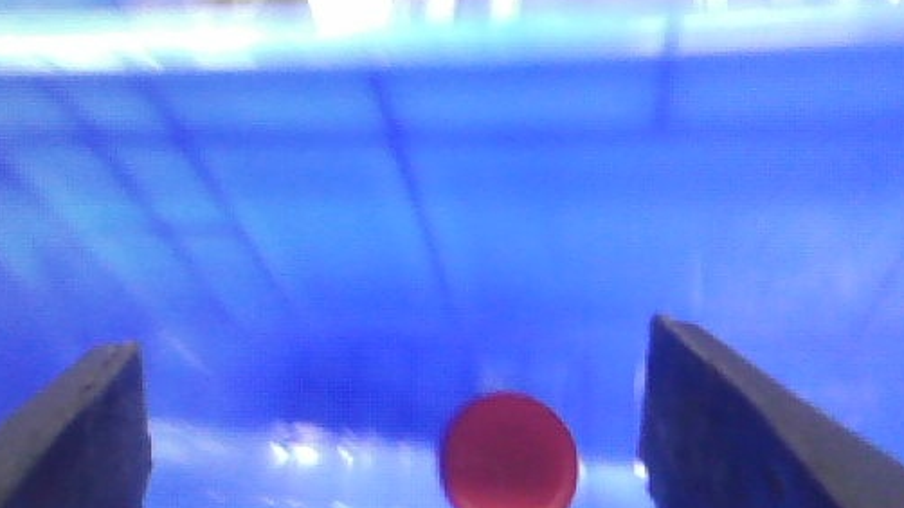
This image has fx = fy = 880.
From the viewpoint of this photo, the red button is 0.25 metres away.
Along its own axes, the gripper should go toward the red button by 0.03 metres to the right and 0.09 metres down.
